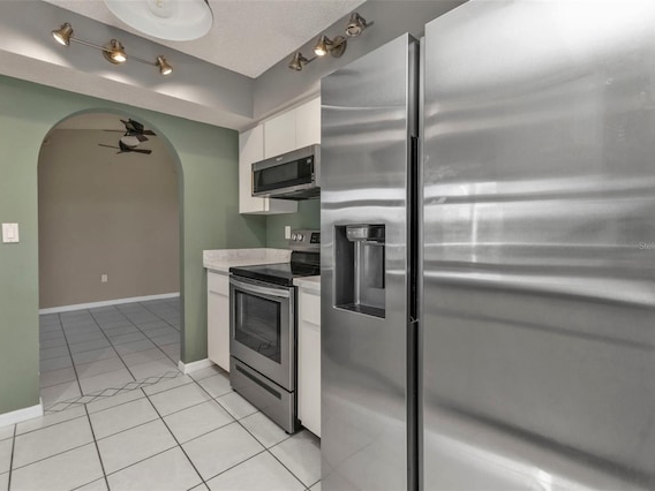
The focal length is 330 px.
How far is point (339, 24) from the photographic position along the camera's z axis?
6.63ft

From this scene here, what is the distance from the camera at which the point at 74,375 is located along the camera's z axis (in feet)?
8.71

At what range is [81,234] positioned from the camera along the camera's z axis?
4704 millimetres

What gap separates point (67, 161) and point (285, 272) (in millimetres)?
4409

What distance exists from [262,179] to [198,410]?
67.2 inches

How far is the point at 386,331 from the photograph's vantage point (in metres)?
1.15

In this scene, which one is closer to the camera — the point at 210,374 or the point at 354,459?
the point at 354,459

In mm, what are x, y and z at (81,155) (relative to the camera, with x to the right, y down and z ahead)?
(-3653, -1340, 4648)

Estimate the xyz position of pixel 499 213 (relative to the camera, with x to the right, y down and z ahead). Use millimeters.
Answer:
(448, -83, 879)

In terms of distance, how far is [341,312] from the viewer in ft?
4.29

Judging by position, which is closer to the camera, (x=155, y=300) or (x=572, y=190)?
(x=572, y=190)

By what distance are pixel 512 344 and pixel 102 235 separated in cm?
568

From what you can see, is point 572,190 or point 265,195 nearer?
point 572,190

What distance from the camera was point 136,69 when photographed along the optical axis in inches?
84.6

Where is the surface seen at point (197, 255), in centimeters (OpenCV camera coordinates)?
(-117, 9, 286)

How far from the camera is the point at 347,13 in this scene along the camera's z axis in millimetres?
1957

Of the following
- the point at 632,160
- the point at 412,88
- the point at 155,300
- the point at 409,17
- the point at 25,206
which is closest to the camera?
the point at 632,160

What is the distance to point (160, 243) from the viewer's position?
18.0ft

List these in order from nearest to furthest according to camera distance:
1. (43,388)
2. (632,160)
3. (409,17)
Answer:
1. (632,160)
2. (409,17)
3. (43,388)

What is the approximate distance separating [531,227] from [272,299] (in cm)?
153

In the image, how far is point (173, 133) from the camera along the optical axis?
2707 millimetres

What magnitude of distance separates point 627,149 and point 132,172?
591 cm

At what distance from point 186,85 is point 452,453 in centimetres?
268
